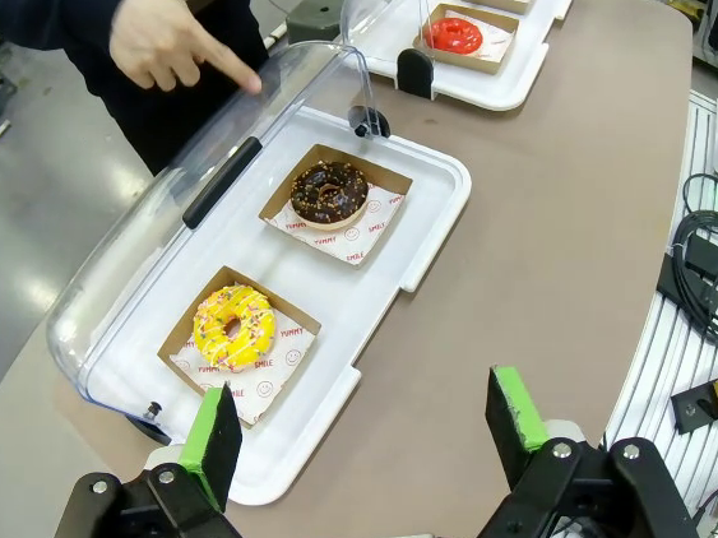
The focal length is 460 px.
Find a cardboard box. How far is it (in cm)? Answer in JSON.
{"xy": [505, 3], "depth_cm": 70.2}
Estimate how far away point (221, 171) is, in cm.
36.1
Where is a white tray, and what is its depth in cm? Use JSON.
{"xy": [348, 297], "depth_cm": 50.6}
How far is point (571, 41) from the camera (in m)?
0.67
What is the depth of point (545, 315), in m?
0.47
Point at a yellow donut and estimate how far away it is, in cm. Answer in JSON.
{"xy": [239, 302], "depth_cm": 48.6}
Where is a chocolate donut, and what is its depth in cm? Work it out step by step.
Location: (329, 194)
Opposite edges: (291, 195), (366, 195)
Size in the image = 366 - 291 = 75 px
True size: about 9.0 cm
Distance from the camera = focal length * true size / size in the image = 460 * 9.0 / 75 = 55.2 cm
